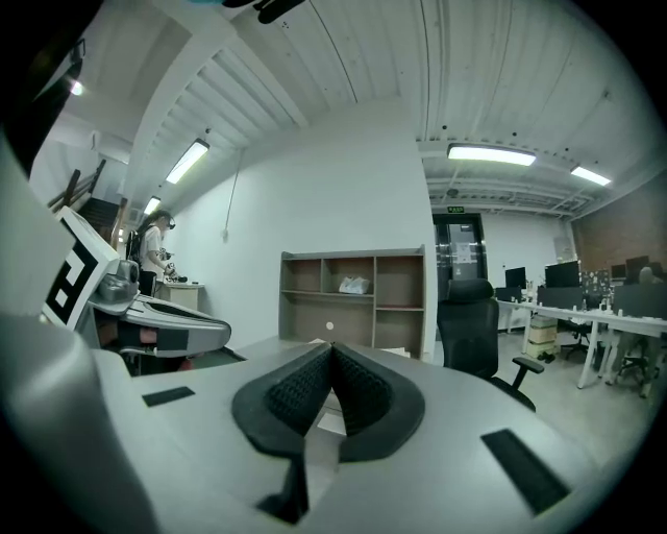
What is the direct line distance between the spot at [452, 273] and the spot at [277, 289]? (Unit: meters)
about 3.50 m

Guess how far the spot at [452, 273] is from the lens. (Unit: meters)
about 2.92 m

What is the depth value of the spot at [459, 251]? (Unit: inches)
about 114 in

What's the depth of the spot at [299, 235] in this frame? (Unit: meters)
about 1.18 m

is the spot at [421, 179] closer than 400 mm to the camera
no

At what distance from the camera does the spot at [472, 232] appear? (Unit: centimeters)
about 280 cm

